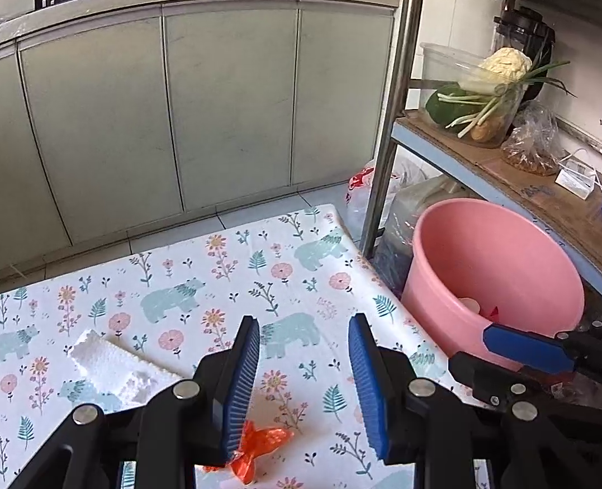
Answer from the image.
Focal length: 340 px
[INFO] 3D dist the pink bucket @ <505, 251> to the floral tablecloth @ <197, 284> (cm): 40
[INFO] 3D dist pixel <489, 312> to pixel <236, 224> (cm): 87
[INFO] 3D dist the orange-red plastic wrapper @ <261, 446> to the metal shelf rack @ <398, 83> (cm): 64
